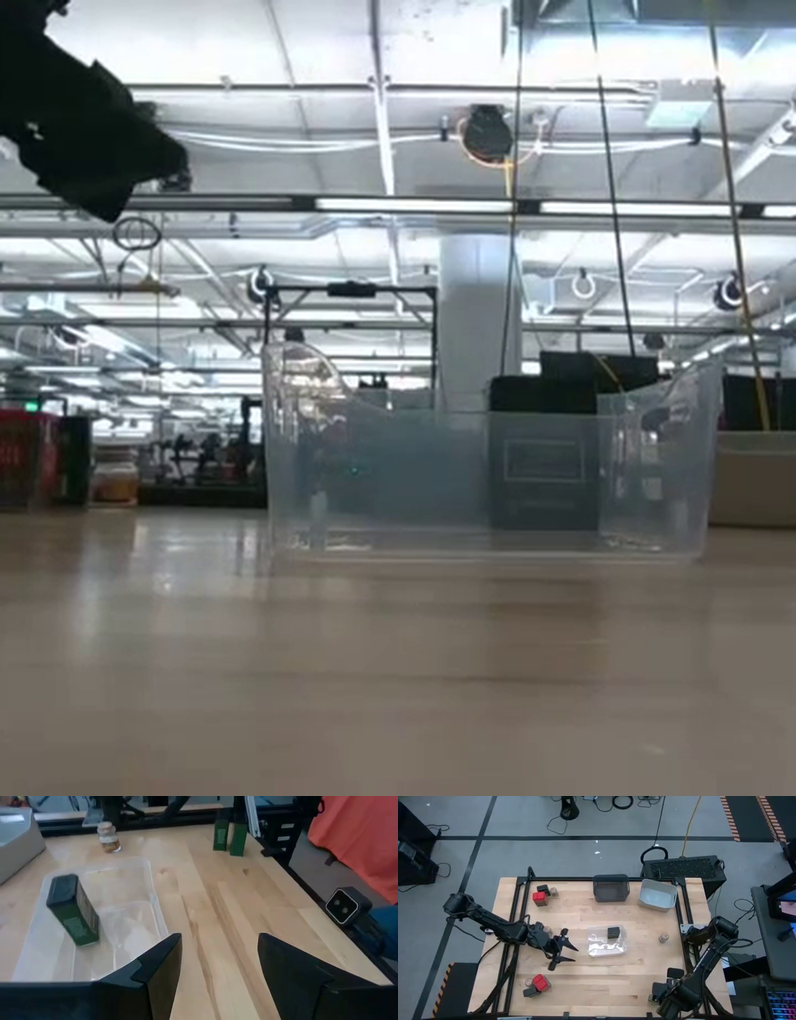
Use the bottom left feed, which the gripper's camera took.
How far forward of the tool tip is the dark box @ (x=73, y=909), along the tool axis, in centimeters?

12.7 cm

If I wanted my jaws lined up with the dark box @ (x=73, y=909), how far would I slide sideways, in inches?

left 6.4 in

